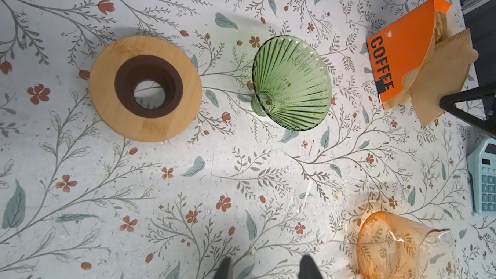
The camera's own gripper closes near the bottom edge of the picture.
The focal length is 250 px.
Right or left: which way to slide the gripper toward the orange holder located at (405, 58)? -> Right.
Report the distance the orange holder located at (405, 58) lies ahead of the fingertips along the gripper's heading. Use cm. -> 32.5 centimeters.
